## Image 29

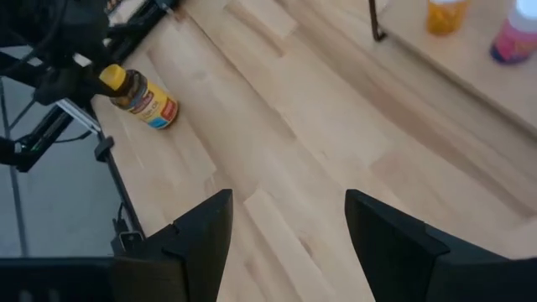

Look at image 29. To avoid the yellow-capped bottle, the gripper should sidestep right.
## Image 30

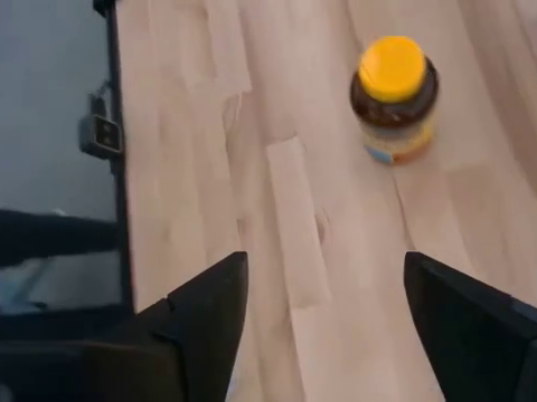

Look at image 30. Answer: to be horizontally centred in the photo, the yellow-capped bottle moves left.
